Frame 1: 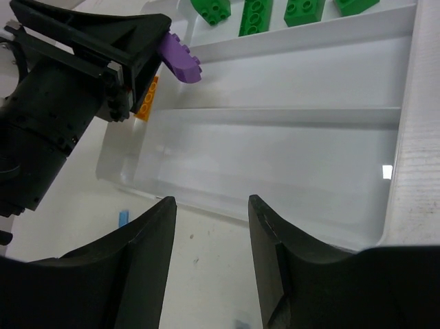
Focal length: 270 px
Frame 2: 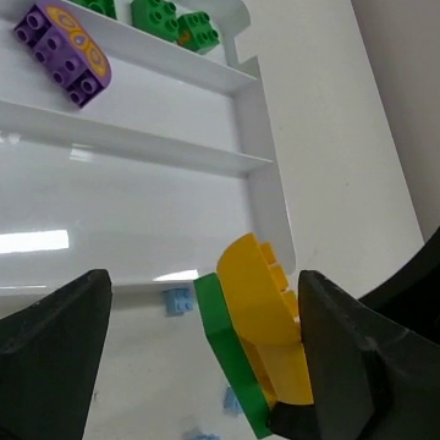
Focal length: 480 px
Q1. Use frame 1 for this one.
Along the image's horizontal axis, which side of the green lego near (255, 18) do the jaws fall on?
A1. left

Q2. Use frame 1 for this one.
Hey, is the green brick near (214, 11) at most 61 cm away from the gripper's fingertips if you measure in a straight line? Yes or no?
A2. yes

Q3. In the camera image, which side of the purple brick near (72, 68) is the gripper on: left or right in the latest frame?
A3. right

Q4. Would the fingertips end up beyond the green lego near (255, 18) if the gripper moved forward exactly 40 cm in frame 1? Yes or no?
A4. yes

